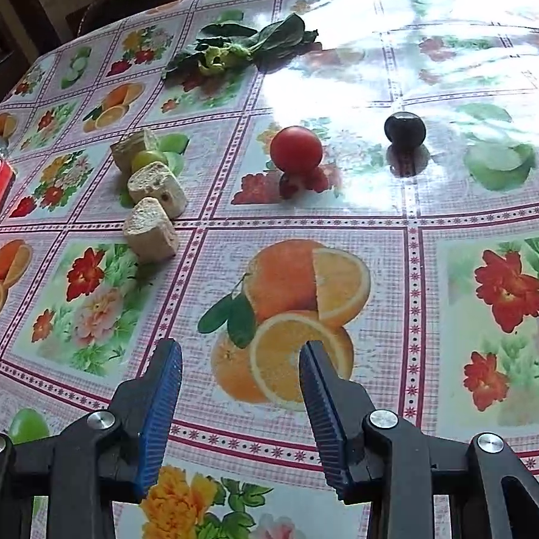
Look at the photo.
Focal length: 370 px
the red tomato-like fruit near (295, 148) distance from lens: 0.22 metres
the green fruit near (29, 425) depth estimate: 0.18 metres
estimated 3D distance, the green fruit near (29, 425) to the red tomato-like fruit near (295, 148): 0.23 metres
the red tomato-like fruit near (295, 148) aperture needed: 0.03 metres
